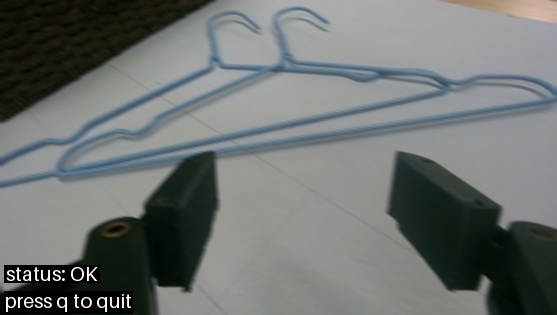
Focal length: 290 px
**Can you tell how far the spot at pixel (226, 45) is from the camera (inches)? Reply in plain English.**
Depth: 13 inches.

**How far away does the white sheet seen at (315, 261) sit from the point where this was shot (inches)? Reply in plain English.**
I'd estimate 7 inches.

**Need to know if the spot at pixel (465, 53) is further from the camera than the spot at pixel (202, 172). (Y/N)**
Y.

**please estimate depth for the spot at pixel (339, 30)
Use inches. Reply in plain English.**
It's about 12 inches away.

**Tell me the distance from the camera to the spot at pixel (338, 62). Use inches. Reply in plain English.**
11 inches.

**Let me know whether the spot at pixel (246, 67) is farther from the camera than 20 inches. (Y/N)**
N.

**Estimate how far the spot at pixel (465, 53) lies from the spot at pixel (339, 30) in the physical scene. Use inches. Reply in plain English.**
approx 5 inches

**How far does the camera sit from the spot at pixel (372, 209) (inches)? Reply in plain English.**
7 inches from the camera.

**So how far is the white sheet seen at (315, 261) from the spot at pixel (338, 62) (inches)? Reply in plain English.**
Around 8 inches, point to point.

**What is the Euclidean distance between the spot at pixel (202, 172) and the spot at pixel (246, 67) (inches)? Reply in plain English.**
Best guess: 9 inches.

